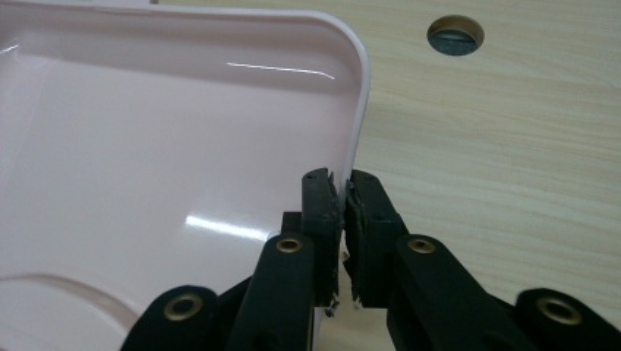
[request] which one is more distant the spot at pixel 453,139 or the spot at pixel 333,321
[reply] The spot at pixel 453,139
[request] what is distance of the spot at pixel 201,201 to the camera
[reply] 180 mm
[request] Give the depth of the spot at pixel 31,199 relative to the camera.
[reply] 203 mm
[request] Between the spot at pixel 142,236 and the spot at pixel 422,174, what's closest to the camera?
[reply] The spot at pixel 142,236
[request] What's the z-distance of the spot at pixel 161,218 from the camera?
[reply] 184 mm
